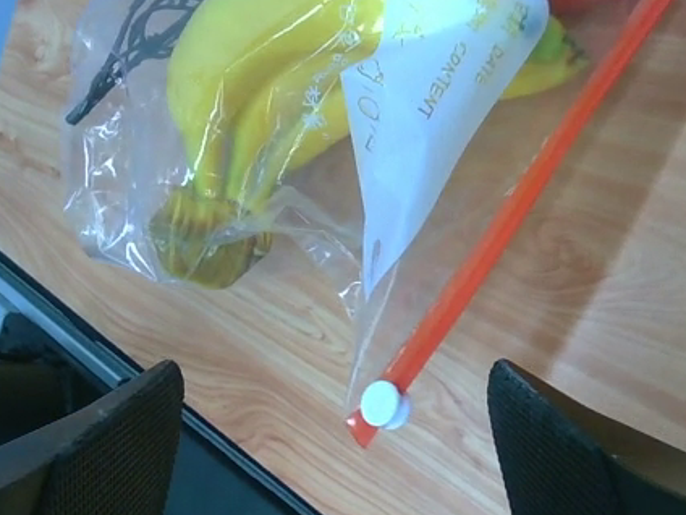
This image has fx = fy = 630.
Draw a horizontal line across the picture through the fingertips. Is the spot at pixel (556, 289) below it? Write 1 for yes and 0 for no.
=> 0
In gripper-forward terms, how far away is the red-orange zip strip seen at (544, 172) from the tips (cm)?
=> About 8.4 centimeters
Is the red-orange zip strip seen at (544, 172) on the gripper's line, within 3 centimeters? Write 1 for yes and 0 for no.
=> 0
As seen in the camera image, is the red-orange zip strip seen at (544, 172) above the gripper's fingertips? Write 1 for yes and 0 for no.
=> 1
